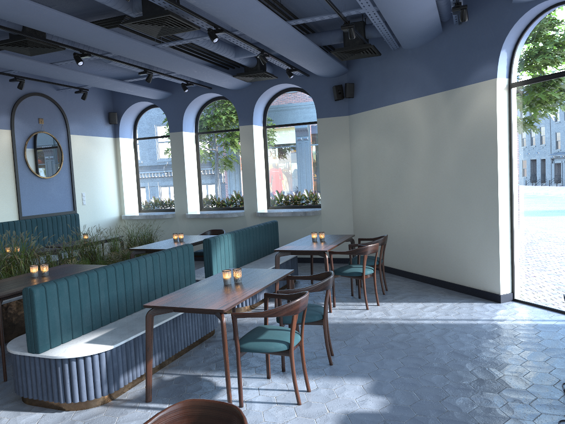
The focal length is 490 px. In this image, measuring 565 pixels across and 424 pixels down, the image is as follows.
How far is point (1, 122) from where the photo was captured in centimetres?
813

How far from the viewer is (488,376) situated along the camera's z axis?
3.89 metres

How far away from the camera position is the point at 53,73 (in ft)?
24.3

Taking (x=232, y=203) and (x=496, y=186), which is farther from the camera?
(x=232, y=203)

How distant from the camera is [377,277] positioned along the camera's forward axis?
7.71 meters

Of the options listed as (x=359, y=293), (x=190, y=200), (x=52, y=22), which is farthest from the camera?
(x=190, y=200)

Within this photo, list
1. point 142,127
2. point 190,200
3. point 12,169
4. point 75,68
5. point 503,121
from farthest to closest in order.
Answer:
point 142,127
point 190,200
point 75,68
point 12,169
point 503,121

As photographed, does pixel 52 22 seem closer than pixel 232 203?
Yes

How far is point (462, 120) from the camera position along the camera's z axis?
6.26 meters

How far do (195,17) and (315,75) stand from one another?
380 centimetres

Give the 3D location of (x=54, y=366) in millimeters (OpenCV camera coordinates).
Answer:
(-1685, 1142, 3623)

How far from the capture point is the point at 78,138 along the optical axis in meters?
9.67

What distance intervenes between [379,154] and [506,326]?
366 cm

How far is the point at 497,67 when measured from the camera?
5.70 meters

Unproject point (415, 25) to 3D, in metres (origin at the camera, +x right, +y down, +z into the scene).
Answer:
(1.59, -2.23, 5.84)

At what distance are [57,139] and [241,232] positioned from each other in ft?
15.4

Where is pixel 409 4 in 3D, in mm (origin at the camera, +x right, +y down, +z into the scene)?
(1321, -2162, 5105)

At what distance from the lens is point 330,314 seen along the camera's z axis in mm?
5802

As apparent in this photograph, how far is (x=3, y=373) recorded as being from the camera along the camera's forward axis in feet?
14.1

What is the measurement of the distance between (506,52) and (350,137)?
3.41m

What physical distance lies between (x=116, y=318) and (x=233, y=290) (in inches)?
46.9

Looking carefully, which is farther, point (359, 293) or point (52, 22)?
point (359, 293)

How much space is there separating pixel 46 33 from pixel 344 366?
18.1 ft
